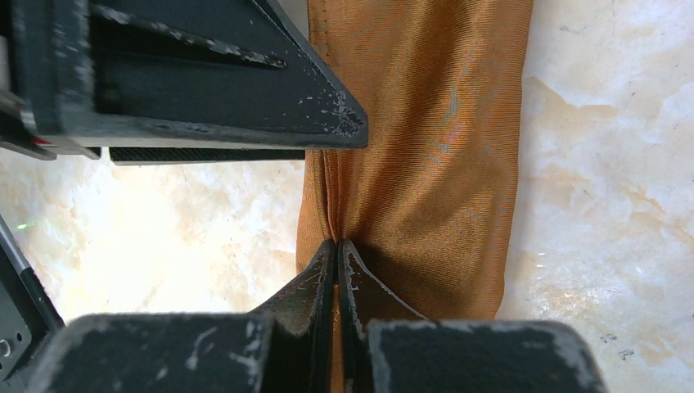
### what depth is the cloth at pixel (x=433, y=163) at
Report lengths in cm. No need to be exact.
13 centimetres

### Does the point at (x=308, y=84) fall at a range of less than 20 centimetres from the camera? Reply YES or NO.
YES

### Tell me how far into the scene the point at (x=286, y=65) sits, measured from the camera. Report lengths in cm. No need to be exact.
10 centimetres

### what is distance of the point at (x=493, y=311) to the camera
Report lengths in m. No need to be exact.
0.13 metres

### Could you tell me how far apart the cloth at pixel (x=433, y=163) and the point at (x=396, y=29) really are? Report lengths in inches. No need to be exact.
2 inches

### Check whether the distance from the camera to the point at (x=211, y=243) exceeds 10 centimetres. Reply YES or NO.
YES

